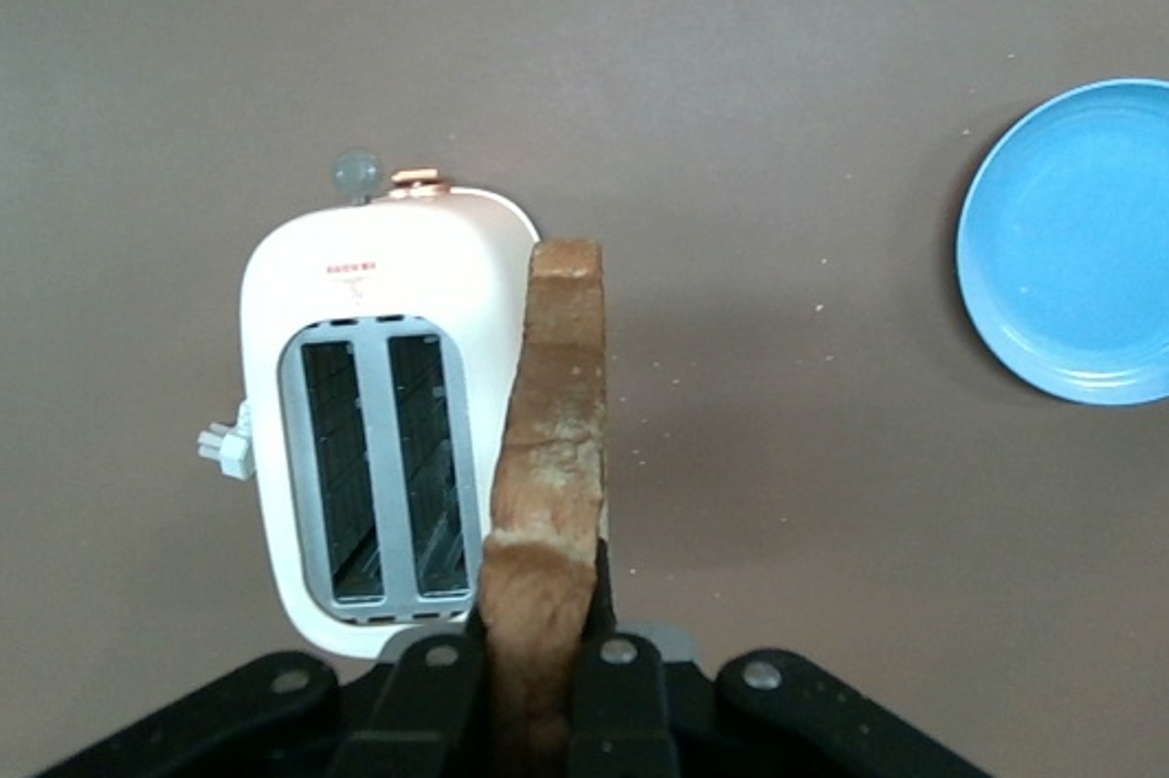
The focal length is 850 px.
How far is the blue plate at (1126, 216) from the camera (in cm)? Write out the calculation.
Real span ≈ 19.8 cm
Opposite edges: (1122, 80), (1122, 403)
Apparent span = 403 - 80 = 323 px
Distance = focal length * real span / apparent span = 850 * 19.8 / 323 = 52.1 cm
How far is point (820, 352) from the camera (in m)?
0.549
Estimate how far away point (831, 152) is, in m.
0.535
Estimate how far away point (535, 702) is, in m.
0.117
